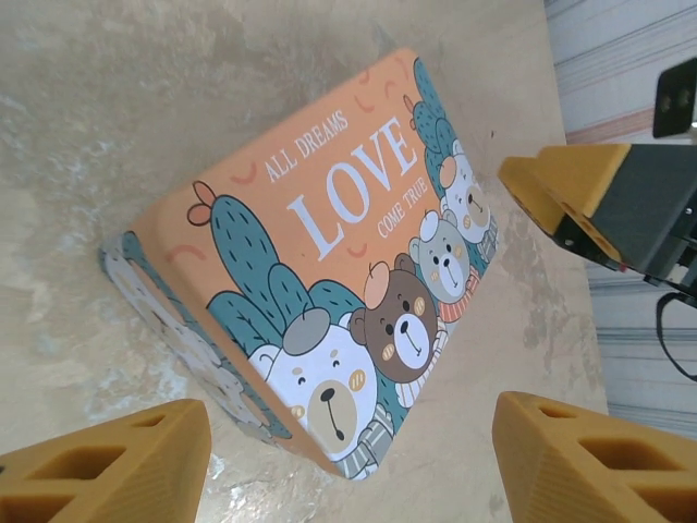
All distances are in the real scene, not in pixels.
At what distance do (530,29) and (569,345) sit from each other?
40.0 centimetres

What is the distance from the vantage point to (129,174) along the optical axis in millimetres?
186

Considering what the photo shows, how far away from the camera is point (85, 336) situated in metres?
0.17

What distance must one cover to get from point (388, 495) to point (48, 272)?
23.3 cm

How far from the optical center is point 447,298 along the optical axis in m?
0.21

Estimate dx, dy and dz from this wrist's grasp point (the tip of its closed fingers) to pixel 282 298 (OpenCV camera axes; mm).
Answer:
(-22, -21, 53)

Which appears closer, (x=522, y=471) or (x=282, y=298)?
(x=522, y=471)

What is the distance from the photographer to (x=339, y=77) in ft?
0.94

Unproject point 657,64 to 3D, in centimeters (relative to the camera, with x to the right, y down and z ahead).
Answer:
(41.6, -25.7, 55.8)

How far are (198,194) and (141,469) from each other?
84mm

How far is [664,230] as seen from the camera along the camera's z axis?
0.19 metres

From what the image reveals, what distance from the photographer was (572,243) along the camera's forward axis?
0.998 feet

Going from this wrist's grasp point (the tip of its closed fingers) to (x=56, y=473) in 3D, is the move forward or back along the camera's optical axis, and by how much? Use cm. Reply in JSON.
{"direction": "back", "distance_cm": 2.6}

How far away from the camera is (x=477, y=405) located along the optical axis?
0.36m

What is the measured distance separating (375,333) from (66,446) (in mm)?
121

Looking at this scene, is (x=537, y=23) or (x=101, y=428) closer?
(x=101, y=428)

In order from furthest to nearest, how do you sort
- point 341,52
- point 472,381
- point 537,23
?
point 537,23, point 472,381, point 341,52

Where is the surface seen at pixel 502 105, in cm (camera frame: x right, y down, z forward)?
(17.1, -16.6, 45.6)

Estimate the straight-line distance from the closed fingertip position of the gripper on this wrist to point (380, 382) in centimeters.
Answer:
8.4

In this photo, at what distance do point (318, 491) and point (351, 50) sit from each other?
284 mm

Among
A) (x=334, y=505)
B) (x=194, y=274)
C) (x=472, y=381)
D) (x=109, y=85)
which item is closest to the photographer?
(x=194, y=274)

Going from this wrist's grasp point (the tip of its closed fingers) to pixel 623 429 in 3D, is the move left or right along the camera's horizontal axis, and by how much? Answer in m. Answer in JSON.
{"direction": "right", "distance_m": 0.047}

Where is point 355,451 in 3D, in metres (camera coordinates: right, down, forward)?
(0.004, 0.074, 0.161)

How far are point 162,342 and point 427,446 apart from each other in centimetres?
20.8

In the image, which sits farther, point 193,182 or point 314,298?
point 314,298

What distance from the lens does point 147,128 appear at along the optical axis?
194 millimetres

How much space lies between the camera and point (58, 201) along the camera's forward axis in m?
0.17
